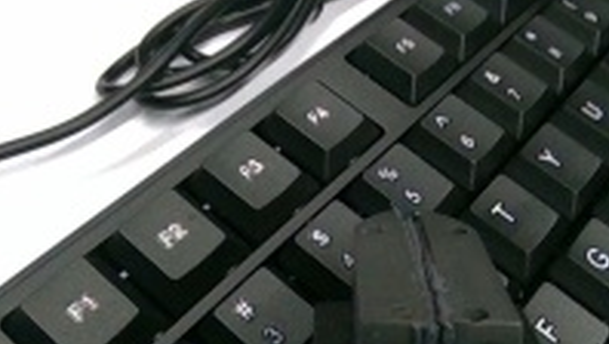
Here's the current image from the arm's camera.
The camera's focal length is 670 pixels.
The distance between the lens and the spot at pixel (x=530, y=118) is 14.1cm.
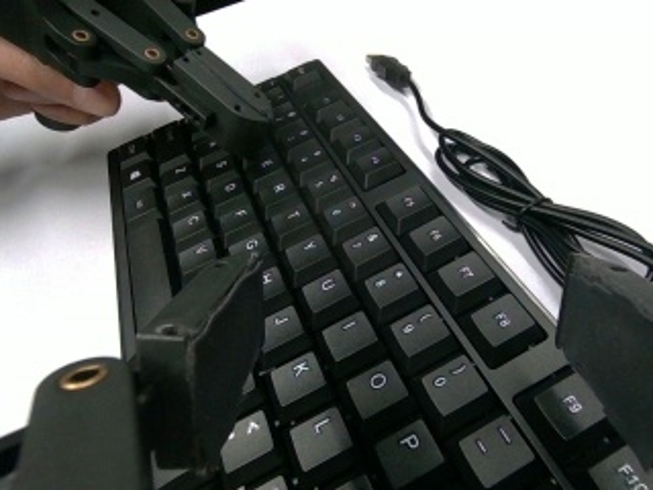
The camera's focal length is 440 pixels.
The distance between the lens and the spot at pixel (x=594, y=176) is 17.4cm.
